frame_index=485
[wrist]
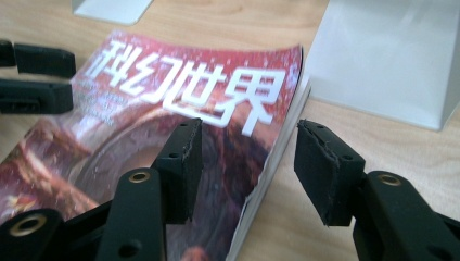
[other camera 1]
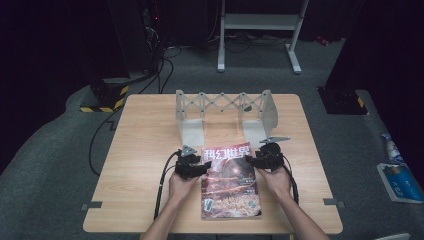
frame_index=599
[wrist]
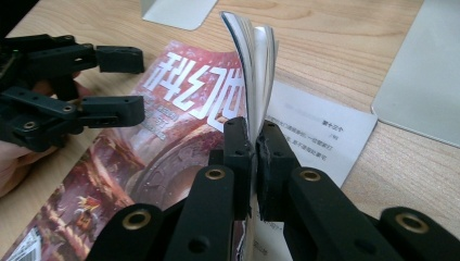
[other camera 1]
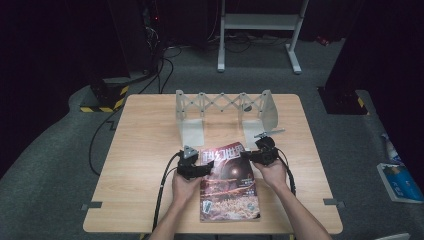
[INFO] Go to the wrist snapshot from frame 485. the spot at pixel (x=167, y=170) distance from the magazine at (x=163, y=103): 0.112 metres.
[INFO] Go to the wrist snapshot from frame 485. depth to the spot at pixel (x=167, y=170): 0.076 metres.
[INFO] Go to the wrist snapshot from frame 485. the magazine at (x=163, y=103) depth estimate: 0.179 metres.
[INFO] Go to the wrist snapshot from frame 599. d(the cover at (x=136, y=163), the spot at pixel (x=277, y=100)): 0.122 metres.
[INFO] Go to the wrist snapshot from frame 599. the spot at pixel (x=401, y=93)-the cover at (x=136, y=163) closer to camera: The spot at pixel (x=401, y=93).
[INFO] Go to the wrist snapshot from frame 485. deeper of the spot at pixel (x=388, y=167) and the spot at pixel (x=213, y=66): The spot at pixel (x=213, y=66).
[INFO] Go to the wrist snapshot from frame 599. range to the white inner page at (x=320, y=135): 0.150 metres.
